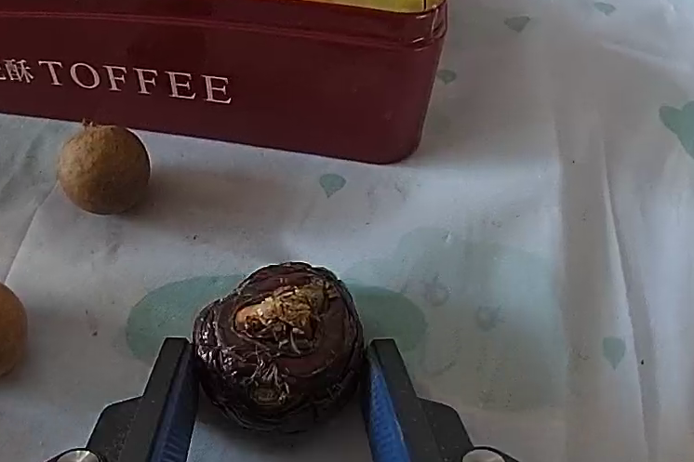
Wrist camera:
Say the red TOFFEE tin at 134,82 is blown leftward. Does it drift toward the middle or the edge of the image?
the edge
To drag the red TOFFEE tin at 134,82 away from the centre of the photo, which way should it be pulled, right or left?
left
